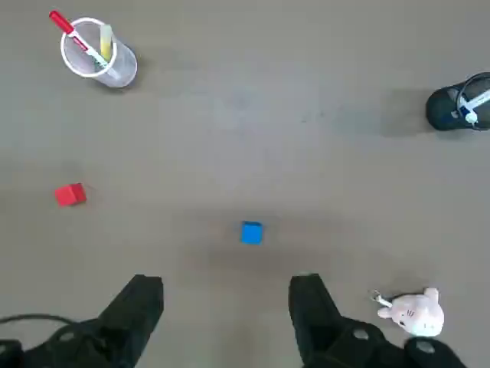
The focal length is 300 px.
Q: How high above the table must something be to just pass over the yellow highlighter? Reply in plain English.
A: The top of the yellow highlighter is 10.4 cm above the table.
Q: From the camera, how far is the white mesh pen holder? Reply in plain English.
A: The white mesh pen holder lies at roughly 51.2 cm from the camera.
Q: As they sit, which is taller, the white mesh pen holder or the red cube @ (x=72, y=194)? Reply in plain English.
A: Of the white mesh pen holder and the red cube @ (x=72, y=194), the white mesh pen holder is taller.
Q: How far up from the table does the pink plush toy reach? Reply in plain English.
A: As it sits, the pink plush toy is 6.3 cm tall.
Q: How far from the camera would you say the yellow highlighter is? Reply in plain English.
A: In this image, the depth of the yellow highlighter is roughly 46.0 cm.
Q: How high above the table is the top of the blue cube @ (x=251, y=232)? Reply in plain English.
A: Measured up from the table, the highest point of the blue cube @ (x=251, y=232) is at 3.4 cm.
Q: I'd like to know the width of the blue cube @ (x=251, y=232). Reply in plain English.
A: The width of the blue cube @ (x=251, y=232) is 3.8 cm.
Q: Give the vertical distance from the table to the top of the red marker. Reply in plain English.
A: The top of the red marker is 12.5 cm above the table.
